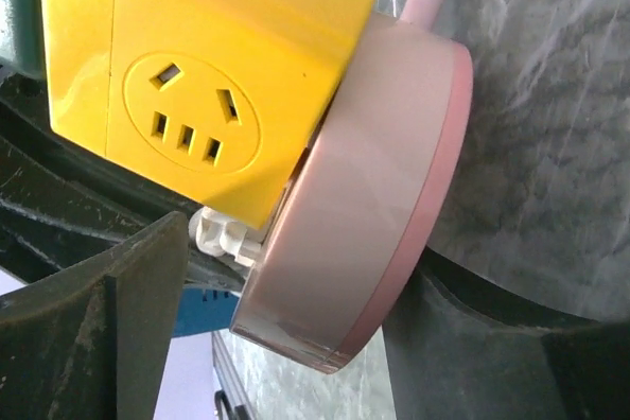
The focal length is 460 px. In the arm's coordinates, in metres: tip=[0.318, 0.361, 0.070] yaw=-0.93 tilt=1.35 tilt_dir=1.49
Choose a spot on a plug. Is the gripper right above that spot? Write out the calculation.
Plug: at (224, 234)
Spot straight below the gripper: (424, 208)
Offset right in the picture ≈ -0.003 m
Offset up in the picture ≈ -0.004 m
Picture right, in the arm's axes = (cos(yaw), sin(yaw)) = (cos(-0.93), sin(-0.93)) = (0.598, -0.802)
Picture up, in the arm's axes = (-sin(yaw), cos(yaw)) = (0.802, 0.598)
Move = offset right × picture right + offset up × picture up = -0.003 × (0.598, -0.802) + (-0.004) × (0.802, 0.598) = (-0.005, 0.000) m
Target = tip + move = (0.318, 0.361) + (-0.005, 0.000) = (0.313, 0.361) m
Length of the move = √((-0.005)² + 0.000²) = 0.005 m
Lined up (within 0.02 m)? 0.005 < 0.02, so yes
